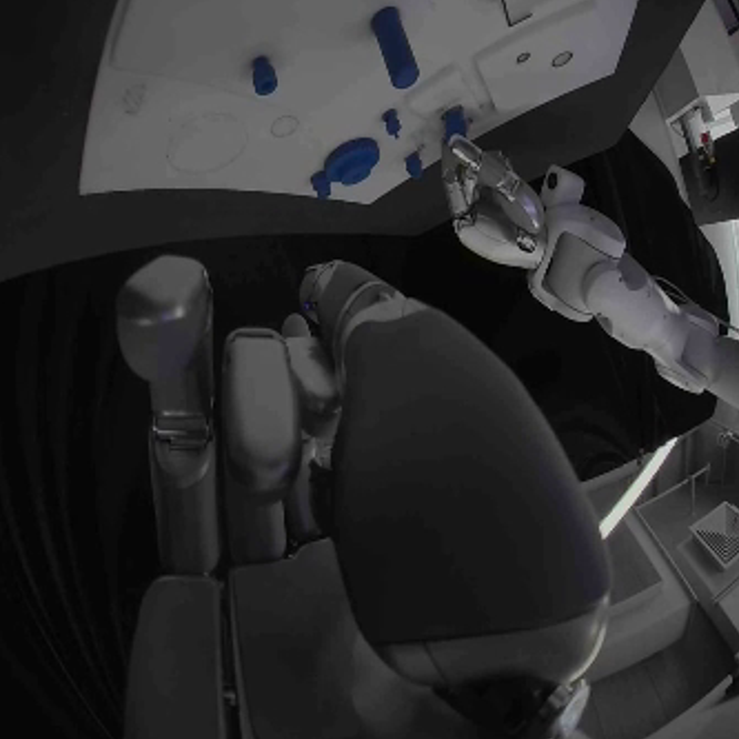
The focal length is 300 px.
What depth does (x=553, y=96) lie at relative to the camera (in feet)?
0.840

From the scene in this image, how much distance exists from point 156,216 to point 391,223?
1.702ft

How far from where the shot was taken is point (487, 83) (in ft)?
0.689

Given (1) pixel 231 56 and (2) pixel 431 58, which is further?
(2) pixel 431 58

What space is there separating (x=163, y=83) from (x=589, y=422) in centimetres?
141.6

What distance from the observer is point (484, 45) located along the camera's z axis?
0.567 ft

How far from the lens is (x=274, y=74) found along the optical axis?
0.123 m

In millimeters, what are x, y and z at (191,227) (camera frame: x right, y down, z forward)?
(-205, -128, 291)

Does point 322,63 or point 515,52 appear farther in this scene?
point 515,52

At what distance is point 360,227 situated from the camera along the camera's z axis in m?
0.591

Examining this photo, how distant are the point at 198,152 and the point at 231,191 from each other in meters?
0.081

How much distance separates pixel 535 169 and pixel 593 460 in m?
1.043

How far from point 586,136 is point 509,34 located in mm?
426

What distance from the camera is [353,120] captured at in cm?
23.3

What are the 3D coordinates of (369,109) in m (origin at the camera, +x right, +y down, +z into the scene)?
(-0.001, -0.184, 0.224)

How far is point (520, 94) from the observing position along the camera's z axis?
0.788 feet

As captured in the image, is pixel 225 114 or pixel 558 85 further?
pixel 558 85

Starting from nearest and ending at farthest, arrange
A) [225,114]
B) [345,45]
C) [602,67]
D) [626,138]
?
[345,45], [225,114], [602,67], [626,138]

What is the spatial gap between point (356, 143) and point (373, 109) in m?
0.041

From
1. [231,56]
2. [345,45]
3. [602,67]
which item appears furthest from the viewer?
[602,67]

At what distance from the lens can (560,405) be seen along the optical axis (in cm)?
103.8

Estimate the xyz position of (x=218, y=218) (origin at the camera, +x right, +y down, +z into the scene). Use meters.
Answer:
(-0.178, -0.140, 0.306)

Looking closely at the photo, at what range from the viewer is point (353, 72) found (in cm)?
15.8
